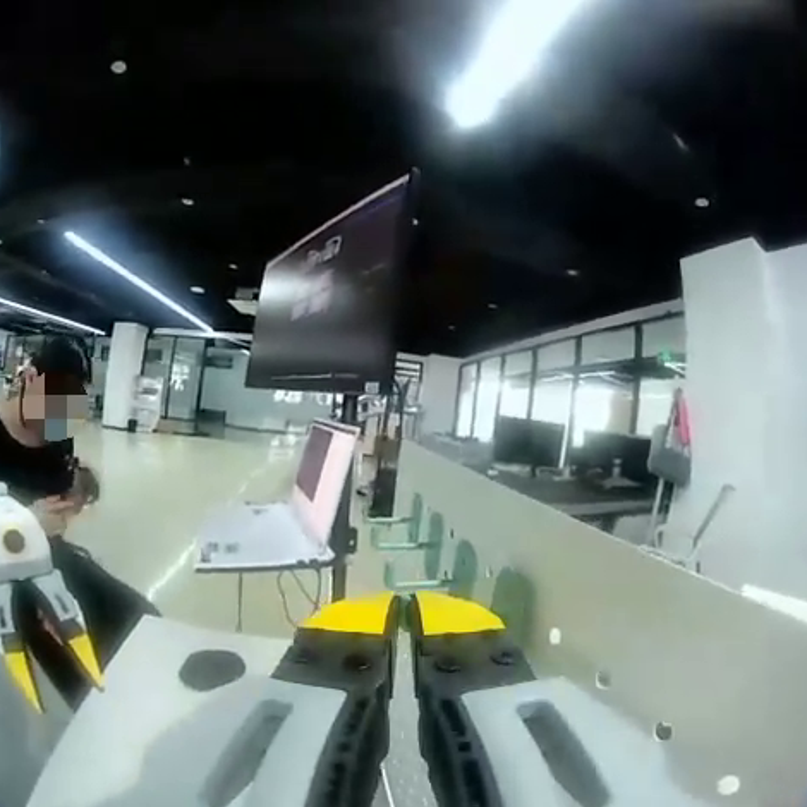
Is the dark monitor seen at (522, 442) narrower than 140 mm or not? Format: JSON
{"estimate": false}
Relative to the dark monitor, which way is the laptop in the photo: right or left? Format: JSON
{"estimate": "left"}
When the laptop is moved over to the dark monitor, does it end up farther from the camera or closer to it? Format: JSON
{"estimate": "farther"}
